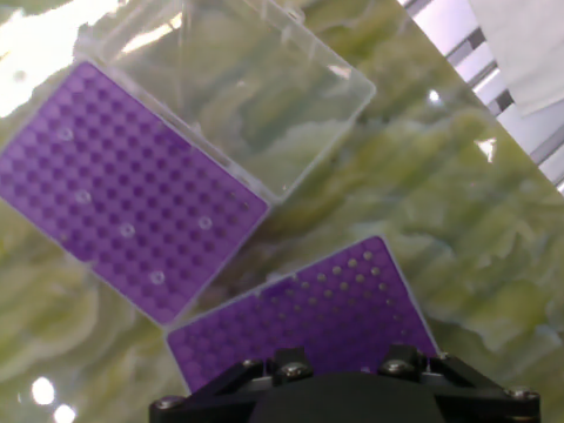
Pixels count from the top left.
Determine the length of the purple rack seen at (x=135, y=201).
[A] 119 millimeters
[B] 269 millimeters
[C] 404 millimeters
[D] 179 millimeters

[A] 119 millimeters

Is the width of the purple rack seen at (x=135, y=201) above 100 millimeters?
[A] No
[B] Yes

[A] No

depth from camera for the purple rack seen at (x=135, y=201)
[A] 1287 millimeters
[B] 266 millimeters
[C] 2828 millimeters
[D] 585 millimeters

[B] 266 millimeters

